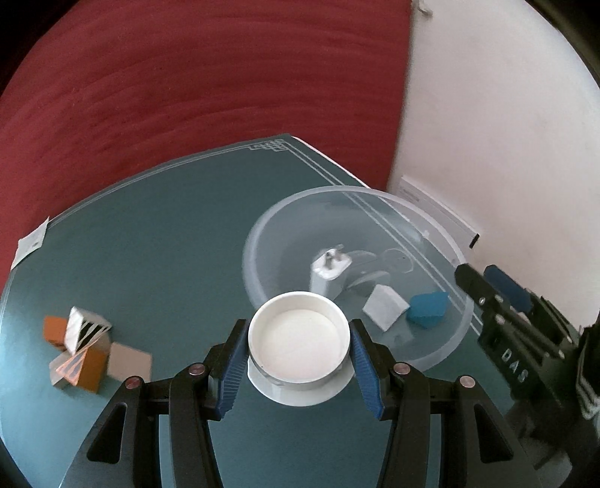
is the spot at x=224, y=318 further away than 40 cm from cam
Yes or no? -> no
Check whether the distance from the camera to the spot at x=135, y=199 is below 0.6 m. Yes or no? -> yes
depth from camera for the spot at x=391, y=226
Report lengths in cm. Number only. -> 27.4
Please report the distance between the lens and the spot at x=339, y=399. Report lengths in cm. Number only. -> 15.0
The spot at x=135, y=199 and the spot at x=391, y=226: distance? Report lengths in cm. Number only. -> 40.8
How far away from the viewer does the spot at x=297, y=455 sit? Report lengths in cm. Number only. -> 12.0
